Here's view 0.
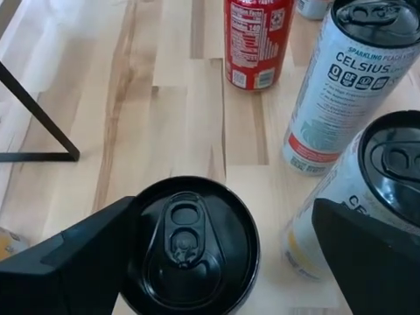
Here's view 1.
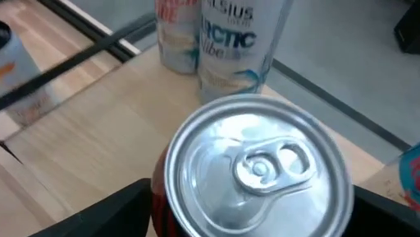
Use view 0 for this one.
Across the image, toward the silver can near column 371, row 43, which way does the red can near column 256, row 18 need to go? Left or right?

right

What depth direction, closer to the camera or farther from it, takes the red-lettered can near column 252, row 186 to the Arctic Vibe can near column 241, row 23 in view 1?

farther

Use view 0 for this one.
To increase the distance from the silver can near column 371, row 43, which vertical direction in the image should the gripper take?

down

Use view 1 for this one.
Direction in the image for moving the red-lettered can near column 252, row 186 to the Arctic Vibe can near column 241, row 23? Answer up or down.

up

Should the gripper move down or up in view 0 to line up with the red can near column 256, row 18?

up

